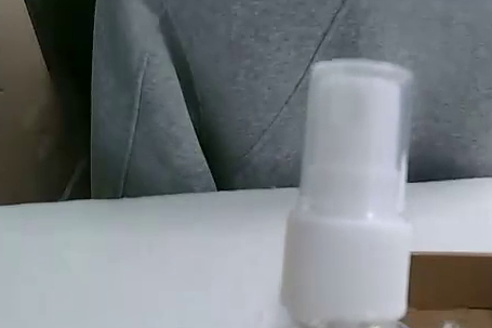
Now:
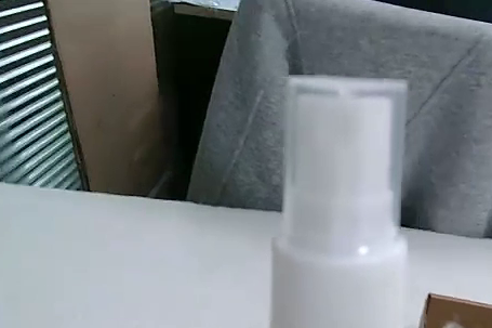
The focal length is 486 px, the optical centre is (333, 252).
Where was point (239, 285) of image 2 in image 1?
[156, 276]
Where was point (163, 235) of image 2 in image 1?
[68, 239]
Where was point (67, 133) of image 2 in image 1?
out of view
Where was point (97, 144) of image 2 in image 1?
out of view
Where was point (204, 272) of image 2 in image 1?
[118, 270]
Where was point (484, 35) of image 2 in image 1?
out of view
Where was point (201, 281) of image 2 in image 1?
[116, 280]
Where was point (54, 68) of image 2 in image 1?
out of view
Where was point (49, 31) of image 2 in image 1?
out of view
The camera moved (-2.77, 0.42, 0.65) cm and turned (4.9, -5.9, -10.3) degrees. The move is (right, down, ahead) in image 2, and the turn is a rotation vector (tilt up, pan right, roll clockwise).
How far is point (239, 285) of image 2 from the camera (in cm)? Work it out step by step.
Same point in image 1: (156, 276)
Lens distortion: small
Without the rotation = (156, 276) rotated by (-4.9, 5.9, 10.3) degrees = (205, 289)
Shift in x = 205 - 239 = -34 px
Pixels from centre = 205 - 333 = -128 px
Depth = (focal length * move right - pixels from centre * move ahead) / shift = (486 * (-2.77) - (-128) * 0.65) / (-34) = (-1346.22 - (-83.2)) / (-34) = -1263.02 / (-34) = 37.1 cm
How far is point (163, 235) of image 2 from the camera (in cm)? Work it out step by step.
Same point in image 1: (68, 239)
Lens distortion: small
Without the rotation = (68, 239) rotated by (-4.9, 5.9, 10.3) degrees = (133, 240)
Shift in x = 133 - 163 = -30 px
Pixels from centre = 133 - 333 = -200 px
Depth = (focal length * move right - pixels from centre * move ahead) / shift = (486 * (-2.77) - (-200) * 0.65) / (-30) = (-1346.22 - (-130)) / (-30) = -1216.22 / (-30) = 40.5 cm
